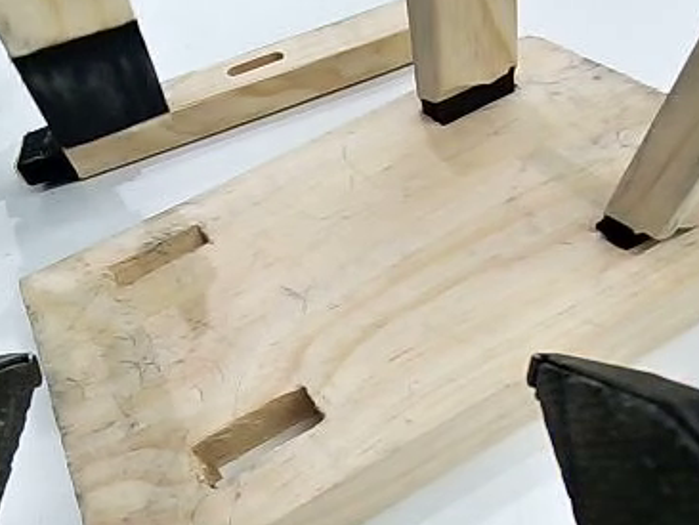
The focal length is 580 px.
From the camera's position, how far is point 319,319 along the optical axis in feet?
0.545

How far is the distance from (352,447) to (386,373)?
2.2 cm

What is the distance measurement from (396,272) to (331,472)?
6.5cm

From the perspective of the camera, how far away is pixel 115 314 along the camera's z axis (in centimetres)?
18.6

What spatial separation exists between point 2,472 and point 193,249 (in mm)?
131

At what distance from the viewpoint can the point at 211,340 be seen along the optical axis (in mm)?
166

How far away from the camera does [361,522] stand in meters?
0.144

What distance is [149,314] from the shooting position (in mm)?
181

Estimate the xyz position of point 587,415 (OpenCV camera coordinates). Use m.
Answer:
(0.034, 0.022, 0.086)

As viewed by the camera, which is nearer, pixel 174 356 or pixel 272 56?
pixel 174 356

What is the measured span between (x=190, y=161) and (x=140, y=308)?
0.112 meters

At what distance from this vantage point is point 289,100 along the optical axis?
306 mm

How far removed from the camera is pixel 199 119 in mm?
291

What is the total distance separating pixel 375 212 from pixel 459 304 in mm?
49

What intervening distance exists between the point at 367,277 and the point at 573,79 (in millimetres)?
125

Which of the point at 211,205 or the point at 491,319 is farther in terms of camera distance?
the point at 211,205

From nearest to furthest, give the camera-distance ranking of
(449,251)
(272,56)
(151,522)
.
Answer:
1. (151,522)
2. (449,251)
3. (272,56)

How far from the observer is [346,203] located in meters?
0.206

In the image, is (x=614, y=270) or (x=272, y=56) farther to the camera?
(x=272, y=56)

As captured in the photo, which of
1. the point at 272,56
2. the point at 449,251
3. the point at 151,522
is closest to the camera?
the point at 151,522

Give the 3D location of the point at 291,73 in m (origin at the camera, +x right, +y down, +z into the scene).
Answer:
(-0.030, -0.092, 0.299)

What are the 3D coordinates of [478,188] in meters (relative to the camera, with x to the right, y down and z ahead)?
(0.042, -0.024, 0.200)

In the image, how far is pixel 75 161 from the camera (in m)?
0.279
